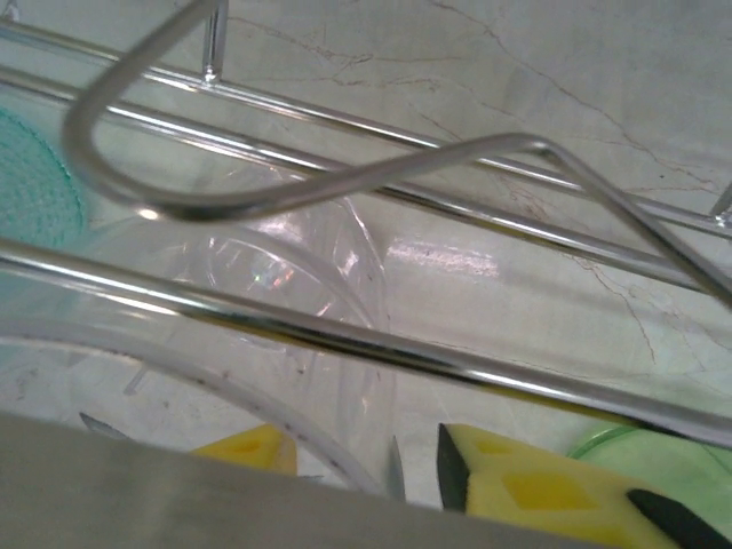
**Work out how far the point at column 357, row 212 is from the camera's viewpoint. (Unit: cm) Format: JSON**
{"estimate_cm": 13}

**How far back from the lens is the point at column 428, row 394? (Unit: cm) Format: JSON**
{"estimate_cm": 16}

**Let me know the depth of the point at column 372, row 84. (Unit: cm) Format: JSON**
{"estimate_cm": 11}

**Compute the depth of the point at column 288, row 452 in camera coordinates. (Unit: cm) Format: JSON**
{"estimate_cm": 8}

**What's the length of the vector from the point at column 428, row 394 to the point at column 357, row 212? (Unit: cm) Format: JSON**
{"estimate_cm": 7}

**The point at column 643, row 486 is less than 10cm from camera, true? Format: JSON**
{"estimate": true}

